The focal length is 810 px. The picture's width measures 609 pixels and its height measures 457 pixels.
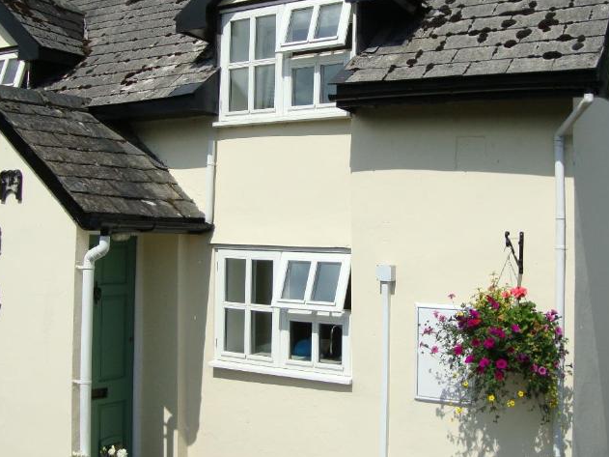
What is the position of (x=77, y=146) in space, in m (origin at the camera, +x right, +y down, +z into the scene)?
(-2.35, -0.85, 8.30)

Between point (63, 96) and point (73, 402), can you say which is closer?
point (73, 402)

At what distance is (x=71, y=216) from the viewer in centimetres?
754

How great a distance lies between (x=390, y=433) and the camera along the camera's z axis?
7.60m

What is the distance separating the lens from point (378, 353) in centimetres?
766

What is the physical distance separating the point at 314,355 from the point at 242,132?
247 cm

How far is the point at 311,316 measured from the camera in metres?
8.21

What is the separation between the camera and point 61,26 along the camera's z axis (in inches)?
429

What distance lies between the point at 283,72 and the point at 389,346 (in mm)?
3047

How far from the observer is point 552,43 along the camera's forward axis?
681cm

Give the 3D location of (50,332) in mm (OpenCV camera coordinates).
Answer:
(-2436, 997, 7796)

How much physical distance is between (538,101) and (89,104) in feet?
16.7

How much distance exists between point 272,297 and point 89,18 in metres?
5.68

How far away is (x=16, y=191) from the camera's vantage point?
8027 millimetres

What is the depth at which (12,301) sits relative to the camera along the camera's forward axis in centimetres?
812

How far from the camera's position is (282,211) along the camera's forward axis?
332 inches

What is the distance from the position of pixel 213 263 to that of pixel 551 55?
4.12 meters

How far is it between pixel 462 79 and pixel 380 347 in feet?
8.39

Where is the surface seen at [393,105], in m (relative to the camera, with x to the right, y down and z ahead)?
(0.82, -1.14, 7.50)

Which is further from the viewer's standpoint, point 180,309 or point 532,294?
point 180,309
